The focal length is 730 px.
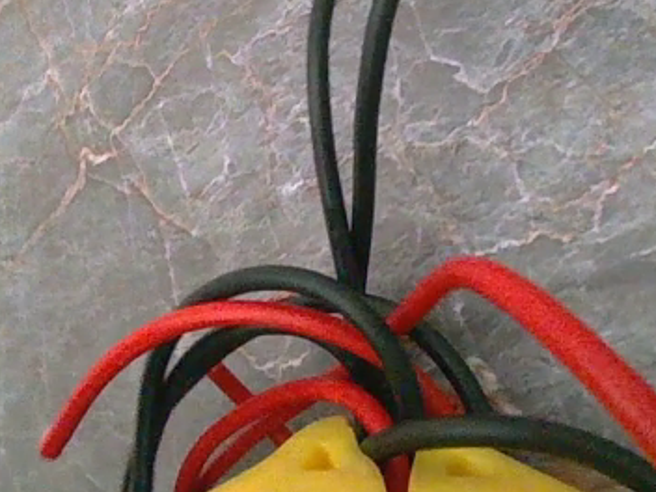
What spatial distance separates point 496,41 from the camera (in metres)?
0.105

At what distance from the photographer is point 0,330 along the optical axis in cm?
19.6

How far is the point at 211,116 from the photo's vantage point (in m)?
0.147

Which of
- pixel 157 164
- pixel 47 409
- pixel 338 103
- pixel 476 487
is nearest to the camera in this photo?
pixel 476 487

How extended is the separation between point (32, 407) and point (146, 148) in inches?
2.77

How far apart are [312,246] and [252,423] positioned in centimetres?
3.1

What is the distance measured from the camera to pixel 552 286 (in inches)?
3.87

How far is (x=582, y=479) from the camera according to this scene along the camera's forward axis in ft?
0.309

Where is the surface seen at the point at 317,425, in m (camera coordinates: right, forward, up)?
(-0.001, 0.091, -0.022)

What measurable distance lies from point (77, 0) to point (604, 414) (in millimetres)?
156

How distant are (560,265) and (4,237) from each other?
0.152 m

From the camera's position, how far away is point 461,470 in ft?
0.270

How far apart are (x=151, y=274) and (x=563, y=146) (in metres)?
0.093

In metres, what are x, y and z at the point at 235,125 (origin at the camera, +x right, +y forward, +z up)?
(-0.018, 0.142, 0.023)

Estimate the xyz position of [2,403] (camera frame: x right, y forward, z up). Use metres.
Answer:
(-0.080, 0.193, -0.039)

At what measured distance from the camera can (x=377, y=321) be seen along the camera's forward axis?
0.088 metres

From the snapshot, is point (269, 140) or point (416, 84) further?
point (269, 140)

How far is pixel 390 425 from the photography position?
0.086 m

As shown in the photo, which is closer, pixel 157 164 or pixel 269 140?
pixel 269 140

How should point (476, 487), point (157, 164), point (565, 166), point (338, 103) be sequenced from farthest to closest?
1. point (157, 164)
2. point (338, 103)
3. point (565, 166)
4. point (476, 487)

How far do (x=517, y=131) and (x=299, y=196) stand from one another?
0.043m

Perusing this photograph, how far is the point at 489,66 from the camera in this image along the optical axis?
10.6 centimetres

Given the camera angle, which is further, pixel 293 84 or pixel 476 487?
pixel 293 84
